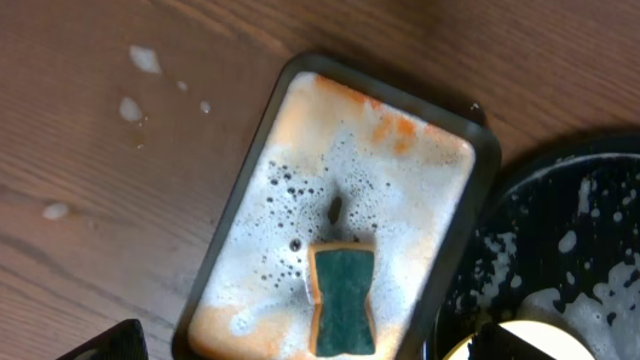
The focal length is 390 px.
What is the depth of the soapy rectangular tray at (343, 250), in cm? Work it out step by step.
Physical size ≈ 20.2 cm
Opposite edges: (227, 204), (445, 290)
Size in pixels = √((445 - 227)² + (290 - 204)²) = 234 px
Distance = focal length · physical size / size in pixels = 390 · 20.2 / 234 = 33.7 cm
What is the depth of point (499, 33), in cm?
34.6
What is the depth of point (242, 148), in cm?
34.5
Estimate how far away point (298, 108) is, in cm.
33.6
